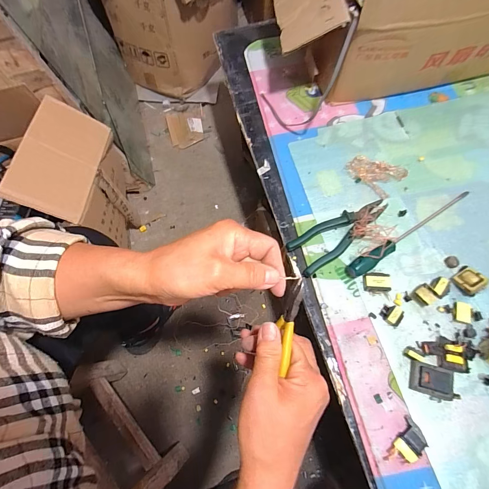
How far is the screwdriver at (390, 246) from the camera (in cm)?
53.0
